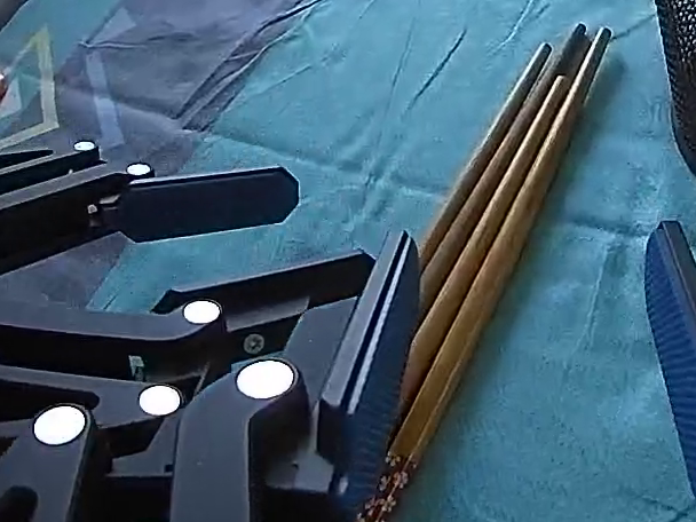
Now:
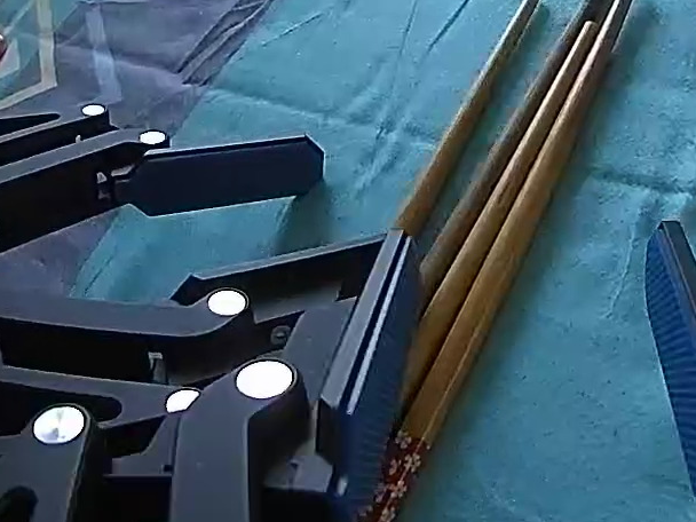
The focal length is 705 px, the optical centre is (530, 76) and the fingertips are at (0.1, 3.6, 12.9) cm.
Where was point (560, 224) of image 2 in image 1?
[534, 265]
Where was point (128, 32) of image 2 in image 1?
[128, 77]
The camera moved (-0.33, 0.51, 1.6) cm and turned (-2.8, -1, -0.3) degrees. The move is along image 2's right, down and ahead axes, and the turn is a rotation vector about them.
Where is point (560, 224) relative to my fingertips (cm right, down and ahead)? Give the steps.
Same point in image 1: (534, 265)
Lens distortion: small
Corrected for the turn = (534, 265) rotated by (2.8, 1, 0.3) degrees = (545, 229)
Disparity in x = 545 − 560 = -15 px
Pixels from centre = 545 − 530 = 15 px
Depth = (focal length × move right − pixels from centre × move ahead) ÷ disparity = (705 × (-0.33) − 15 × 1.6) ÷ (-15) = (-232.65 − 24) ÷ (-15) = -256.65 ÷ (-15) = 17.1 cm
Right of the camera = (x − centre x) × depth ÷ focal length = (560 − 530) × 17.1 ÷ 705 = 0.7 cm
Down from the camera = (y − centre y) × depth ÷ focal length = (224 − 76) × 17.1 ÷ 705 = 3.6 cm
From the fingertips = (right, down, depth) − fingertips = (0.7, 3.6, 17.1) − (0.1, 3.6, 12.9) = (0.6, 0.0, 4.2) cm
Between the fingers? no
